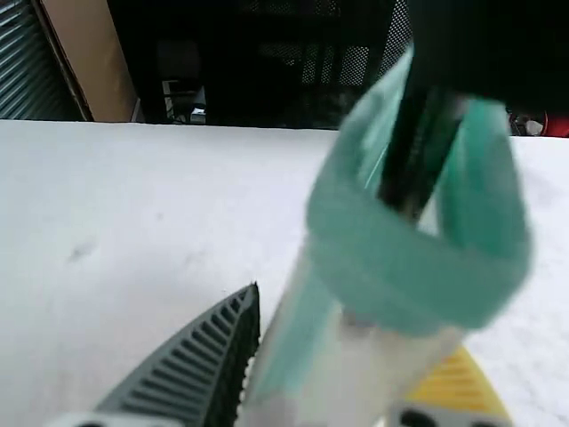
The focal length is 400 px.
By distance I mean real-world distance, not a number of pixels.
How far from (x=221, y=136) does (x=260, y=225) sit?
0.154 m

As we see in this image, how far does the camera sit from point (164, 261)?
0.320m

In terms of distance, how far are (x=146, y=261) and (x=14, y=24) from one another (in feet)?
2.371

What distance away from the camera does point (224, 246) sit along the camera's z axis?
33.6 centimetres

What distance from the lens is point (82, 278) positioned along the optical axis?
0.300m

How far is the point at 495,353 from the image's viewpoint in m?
0.280

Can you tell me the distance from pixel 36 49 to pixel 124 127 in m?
0.553

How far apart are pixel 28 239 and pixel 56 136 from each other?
15.7cm

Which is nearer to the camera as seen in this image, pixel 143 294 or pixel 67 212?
pixel 143 294

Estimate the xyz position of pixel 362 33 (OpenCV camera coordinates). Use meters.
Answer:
(0.108, -0.250, 0.559)

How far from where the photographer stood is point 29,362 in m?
0.250

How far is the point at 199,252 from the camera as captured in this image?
329 millimetres

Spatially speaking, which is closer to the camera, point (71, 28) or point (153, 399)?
point (153, 399)

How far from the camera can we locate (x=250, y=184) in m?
0.402

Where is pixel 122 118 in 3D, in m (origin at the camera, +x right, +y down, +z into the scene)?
(-0.472, -0.276, 1.171)

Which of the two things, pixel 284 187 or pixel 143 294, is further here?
pixel 284 187

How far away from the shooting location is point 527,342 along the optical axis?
289 millimetres
